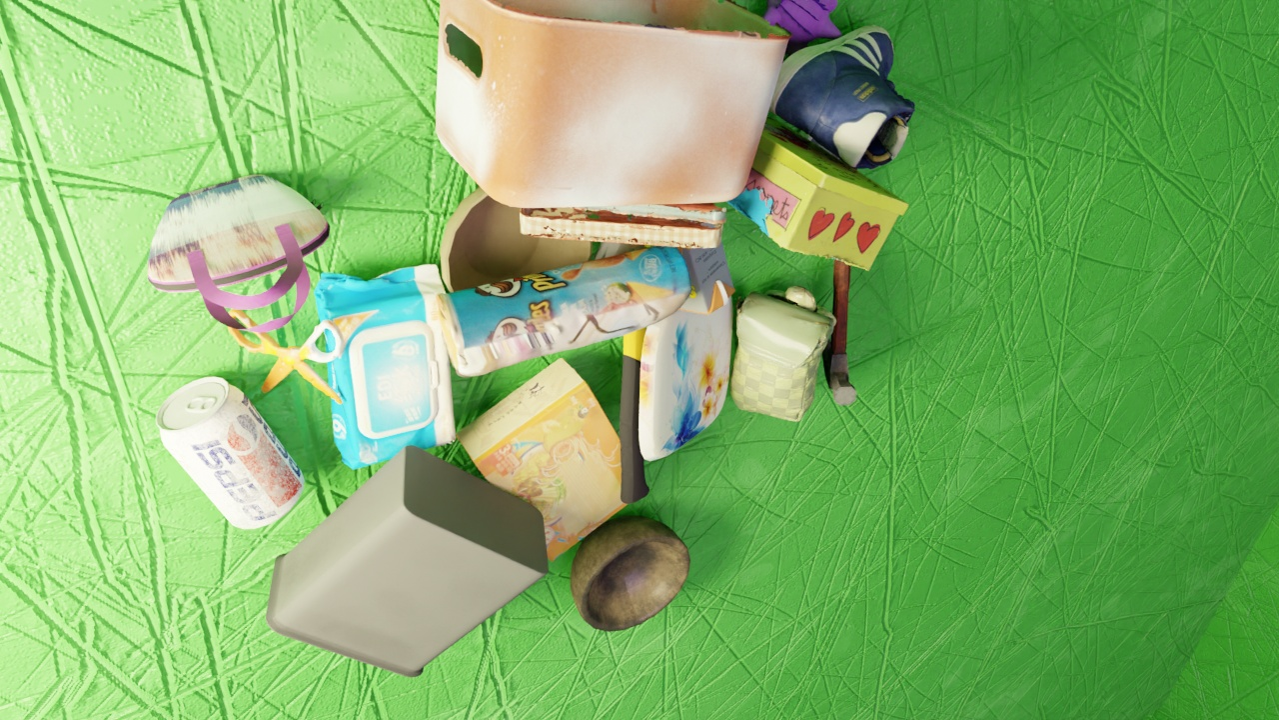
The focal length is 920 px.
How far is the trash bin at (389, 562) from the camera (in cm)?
94.7
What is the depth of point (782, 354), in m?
1.06
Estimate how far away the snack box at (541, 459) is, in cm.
103.2
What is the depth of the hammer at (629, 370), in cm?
98.3
